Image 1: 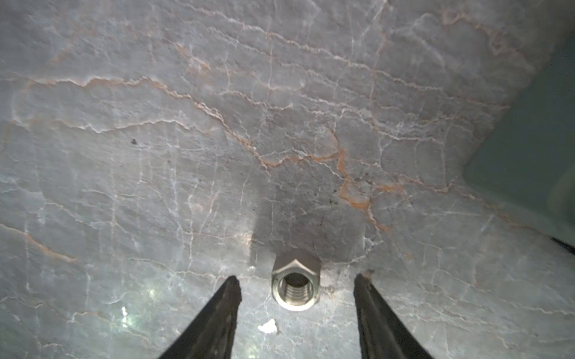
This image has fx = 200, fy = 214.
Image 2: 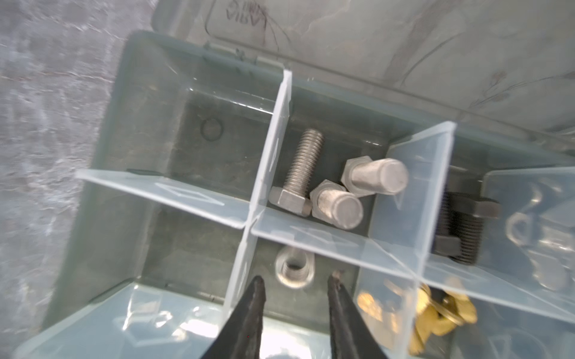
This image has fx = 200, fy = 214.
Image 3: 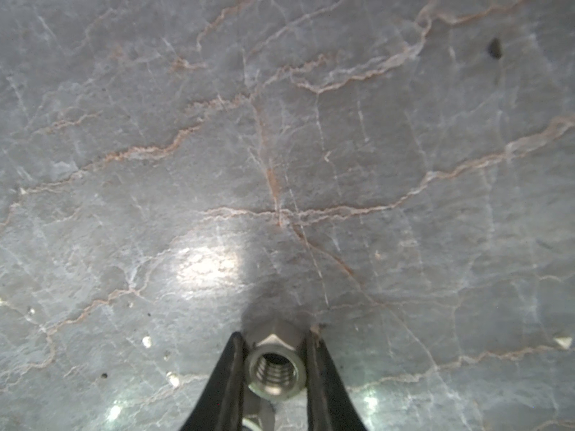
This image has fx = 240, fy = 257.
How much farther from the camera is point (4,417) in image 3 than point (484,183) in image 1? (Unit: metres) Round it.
0.03 m
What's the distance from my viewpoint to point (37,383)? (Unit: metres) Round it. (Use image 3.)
0.12 m
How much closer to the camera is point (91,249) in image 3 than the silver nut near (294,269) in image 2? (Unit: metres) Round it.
0.04 m
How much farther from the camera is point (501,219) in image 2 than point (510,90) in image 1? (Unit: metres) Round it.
0.04 m
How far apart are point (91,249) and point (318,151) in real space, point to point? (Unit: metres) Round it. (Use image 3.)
0.10 m
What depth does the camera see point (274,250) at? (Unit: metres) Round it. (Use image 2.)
0.13 m
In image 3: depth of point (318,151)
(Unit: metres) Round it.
0.08 m
